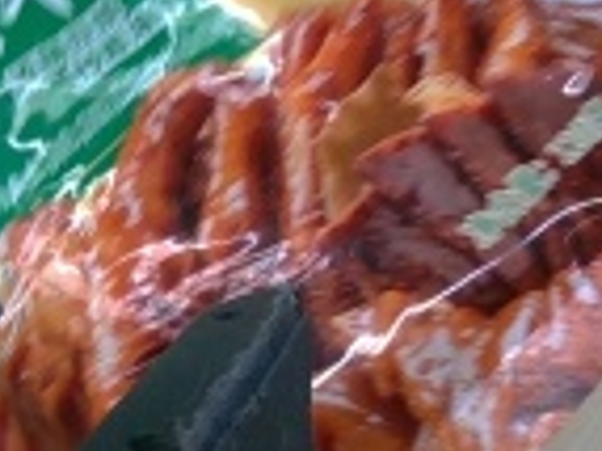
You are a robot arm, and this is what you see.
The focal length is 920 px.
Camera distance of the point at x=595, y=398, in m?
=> approx. 0.195 m
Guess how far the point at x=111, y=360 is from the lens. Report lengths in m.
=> approx. 0.174 m
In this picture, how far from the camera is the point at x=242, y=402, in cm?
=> approx. 8.2 cm
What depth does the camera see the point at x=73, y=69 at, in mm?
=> approx. 205 mm
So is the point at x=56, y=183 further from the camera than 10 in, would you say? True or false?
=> false
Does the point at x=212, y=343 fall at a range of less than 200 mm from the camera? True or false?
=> true
